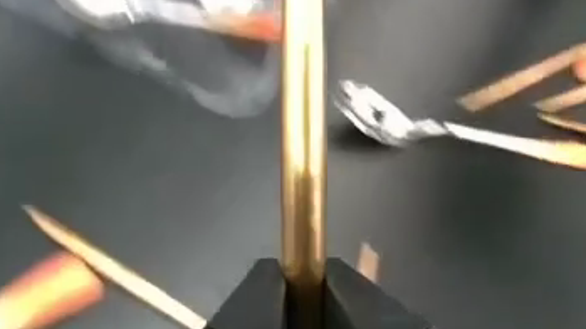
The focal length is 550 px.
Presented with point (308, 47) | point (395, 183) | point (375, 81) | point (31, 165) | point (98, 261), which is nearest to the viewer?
point (308, 47)

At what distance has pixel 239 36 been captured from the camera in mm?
372

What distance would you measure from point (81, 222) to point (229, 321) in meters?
0.226

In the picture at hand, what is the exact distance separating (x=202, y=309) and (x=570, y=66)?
12.25 inches

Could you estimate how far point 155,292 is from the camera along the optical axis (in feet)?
0.838

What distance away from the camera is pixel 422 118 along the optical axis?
355mm

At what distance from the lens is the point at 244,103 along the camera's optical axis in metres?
0.341

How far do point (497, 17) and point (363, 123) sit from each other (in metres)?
0.167

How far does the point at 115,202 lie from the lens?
11.26 inches

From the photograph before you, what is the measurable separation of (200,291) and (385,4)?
0.855ft

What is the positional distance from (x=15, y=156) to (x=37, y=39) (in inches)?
3.78

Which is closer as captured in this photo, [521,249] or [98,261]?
[98,261]

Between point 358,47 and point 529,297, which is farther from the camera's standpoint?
point 358,47

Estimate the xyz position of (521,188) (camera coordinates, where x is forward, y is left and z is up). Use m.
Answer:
(0.335, -0.136, -0.015)

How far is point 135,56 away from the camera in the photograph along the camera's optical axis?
0.350 m

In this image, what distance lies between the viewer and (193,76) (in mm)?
348

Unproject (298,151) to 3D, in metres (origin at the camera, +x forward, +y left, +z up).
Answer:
(0.097, -0.001, 0.002)

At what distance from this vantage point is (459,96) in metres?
0.372

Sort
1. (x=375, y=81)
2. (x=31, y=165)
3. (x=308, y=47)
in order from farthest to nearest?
(x=375, y=81)
(x=31, y=165)
(x=308, y=47)

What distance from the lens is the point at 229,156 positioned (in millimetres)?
316

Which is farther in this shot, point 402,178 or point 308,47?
point 402,178

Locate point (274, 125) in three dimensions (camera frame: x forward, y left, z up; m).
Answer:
(0.336, 0.012, 0.024)

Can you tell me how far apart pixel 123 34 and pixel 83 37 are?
0.087 ft
